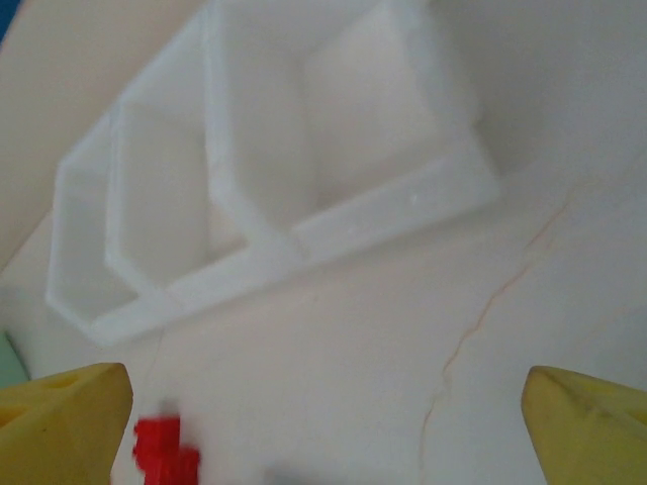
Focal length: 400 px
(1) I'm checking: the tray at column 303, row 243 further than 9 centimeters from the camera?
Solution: Yes
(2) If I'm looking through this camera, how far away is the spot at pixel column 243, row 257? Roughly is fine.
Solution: 23 centimeters
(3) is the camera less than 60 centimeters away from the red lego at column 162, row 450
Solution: Yes
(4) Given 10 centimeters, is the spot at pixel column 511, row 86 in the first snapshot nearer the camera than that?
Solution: No
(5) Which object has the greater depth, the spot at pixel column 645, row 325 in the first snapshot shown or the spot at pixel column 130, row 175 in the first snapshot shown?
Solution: The spot at pixel column 130, row 175 in the first snapshot shown
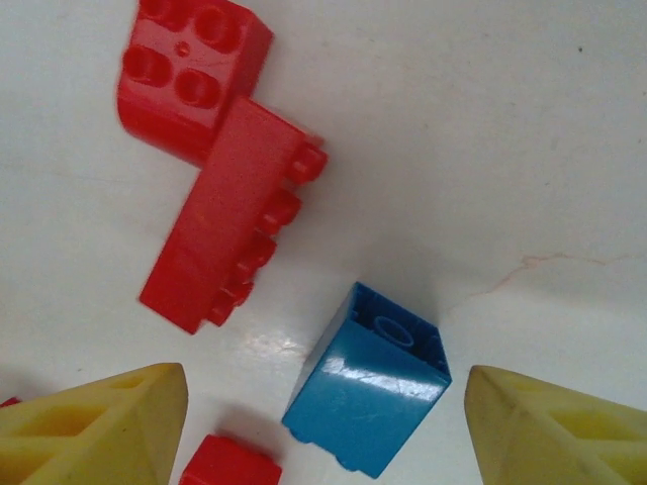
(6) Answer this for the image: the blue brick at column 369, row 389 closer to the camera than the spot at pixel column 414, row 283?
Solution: Yes
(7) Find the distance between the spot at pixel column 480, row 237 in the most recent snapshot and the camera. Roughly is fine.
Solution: 12 centimeters
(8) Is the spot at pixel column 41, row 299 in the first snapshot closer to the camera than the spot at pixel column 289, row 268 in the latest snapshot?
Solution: No
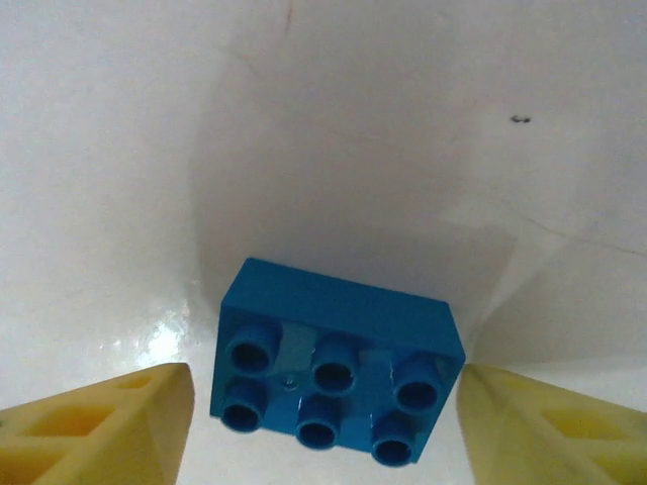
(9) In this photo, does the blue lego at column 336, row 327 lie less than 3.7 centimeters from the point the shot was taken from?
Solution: No
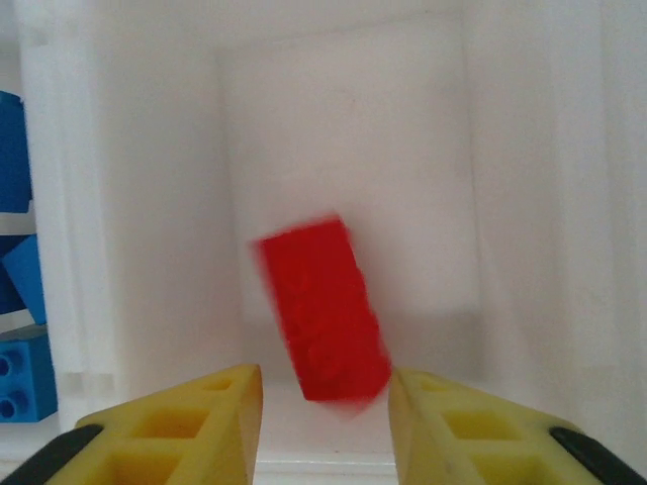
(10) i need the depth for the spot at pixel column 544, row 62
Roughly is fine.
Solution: 8 centimeters
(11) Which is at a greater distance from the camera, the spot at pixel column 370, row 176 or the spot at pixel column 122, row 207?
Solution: The spot at pixel column 370, row 176
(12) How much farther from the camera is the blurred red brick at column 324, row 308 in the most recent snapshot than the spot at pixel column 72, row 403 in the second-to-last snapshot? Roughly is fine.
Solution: 4 centimeters
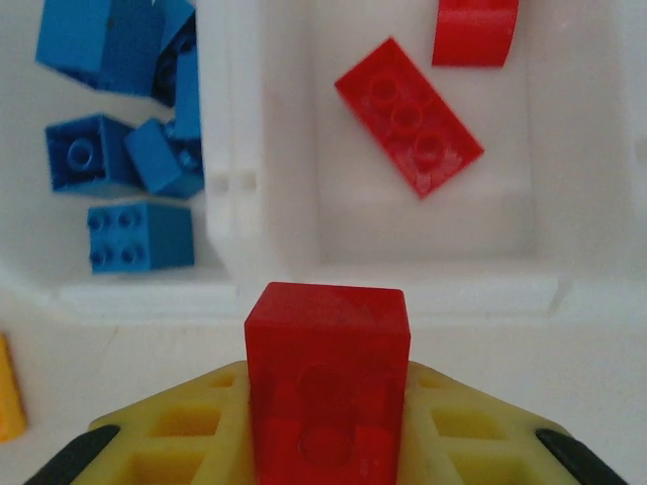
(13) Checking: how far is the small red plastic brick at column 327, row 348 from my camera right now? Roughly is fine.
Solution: 7 centimeters
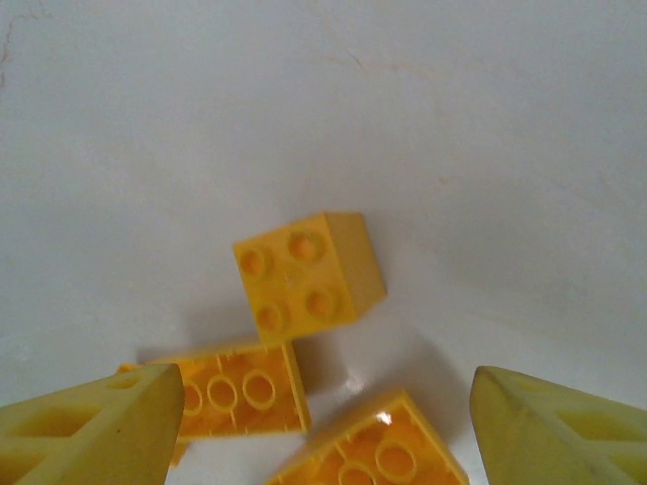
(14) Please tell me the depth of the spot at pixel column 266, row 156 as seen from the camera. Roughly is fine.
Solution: 16 centimeters
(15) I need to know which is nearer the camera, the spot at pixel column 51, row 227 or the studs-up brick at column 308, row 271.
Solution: The studs-up brick at column 308, row 271
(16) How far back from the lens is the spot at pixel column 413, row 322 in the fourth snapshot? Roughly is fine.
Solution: 16 centimeters
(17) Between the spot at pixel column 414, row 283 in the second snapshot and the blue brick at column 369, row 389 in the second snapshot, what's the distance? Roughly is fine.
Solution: 4 centimeters
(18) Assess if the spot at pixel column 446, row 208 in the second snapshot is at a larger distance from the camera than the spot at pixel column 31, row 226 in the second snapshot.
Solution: No
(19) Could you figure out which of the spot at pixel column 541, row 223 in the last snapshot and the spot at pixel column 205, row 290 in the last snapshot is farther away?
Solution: The spot at pixel column 205, row 290 in the last snapshot
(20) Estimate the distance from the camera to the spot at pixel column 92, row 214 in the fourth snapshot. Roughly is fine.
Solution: 10 centimeters
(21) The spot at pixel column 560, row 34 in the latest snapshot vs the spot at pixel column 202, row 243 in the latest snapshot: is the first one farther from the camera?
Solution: No
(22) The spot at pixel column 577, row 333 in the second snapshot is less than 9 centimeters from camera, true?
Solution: No
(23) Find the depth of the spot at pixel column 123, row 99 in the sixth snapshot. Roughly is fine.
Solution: 18 centimeters
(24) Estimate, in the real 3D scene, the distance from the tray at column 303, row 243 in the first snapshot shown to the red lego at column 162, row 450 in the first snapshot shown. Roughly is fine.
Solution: 22 centimeters
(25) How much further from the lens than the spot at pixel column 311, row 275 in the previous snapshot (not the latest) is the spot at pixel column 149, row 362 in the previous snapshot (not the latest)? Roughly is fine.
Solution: 6 centimeters
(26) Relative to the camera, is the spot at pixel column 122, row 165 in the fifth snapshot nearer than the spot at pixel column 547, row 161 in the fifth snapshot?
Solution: No
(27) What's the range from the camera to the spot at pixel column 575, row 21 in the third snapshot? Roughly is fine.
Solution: 6 centimeters
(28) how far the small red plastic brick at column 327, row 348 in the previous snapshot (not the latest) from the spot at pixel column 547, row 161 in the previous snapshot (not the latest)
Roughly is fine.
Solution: 13 centimeters
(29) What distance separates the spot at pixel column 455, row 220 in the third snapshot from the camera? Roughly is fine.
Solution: 8 centimeters
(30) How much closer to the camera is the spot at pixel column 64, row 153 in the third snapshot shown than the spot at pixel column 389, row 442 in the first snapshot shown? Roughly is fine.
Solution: 12 centimeters
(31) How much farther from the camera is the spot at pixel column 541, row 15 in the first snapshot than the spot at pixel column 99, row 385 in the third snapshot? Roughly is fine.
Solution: 12 centimeters
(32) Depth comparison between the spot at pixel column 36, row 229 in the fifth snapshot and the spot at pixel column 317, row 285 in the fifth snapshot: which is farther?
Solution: The spot at pixel column 36, row 229 in the fifth snapshot
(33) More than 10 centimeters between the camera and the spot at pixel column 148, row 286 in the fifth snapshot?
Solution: Yes
